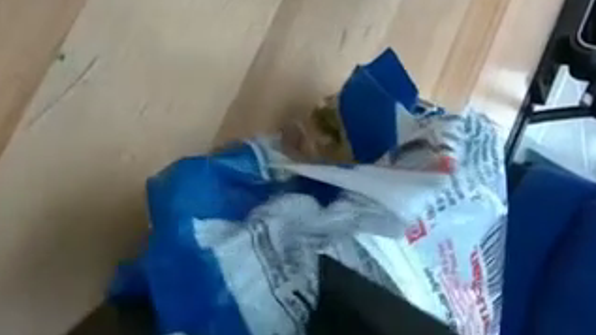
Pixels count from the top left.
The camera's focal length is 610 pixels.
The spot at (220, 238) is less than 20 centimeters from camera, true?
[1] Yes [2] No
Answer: 1
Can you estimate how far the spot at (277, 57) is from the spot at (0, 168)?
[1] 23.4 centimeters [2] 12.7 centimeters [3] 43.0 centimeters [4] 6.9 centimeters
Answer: 4
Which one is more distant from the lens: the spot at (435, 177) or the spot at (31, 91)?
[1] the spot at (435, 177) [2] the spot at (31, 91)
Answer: 1
